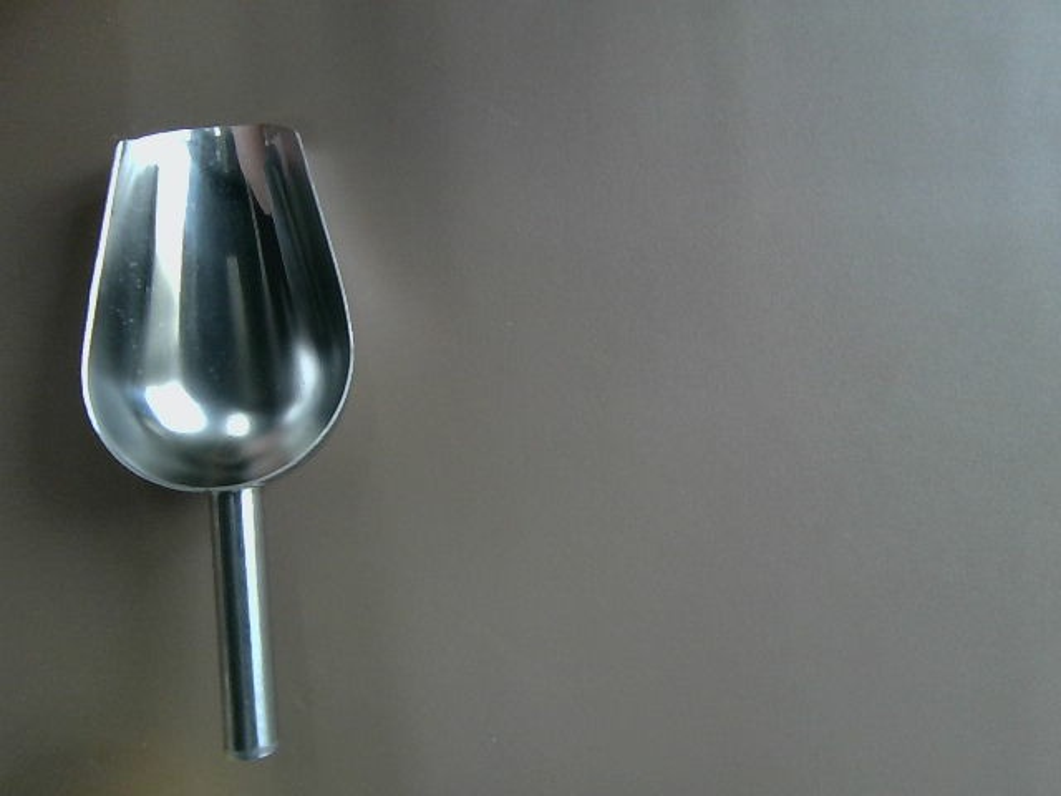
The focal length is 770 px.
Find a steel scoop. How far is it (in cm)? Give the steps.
Position in the image: (219, 352)
Edge pixels: (92, 421), (310, 449)
Size in the image = √((310 − 92)² + (449 − 421)²) = 220 px
Physical size ≈ 7.7 cm
Depth = focal length × physical size ÷ size in the image = 770 × 7.7 ÷ 220 = 26.9 cm
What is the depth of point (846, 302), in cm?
33.0
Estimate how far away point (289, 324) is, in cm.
30.0
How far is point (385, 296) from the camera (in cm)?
32.0
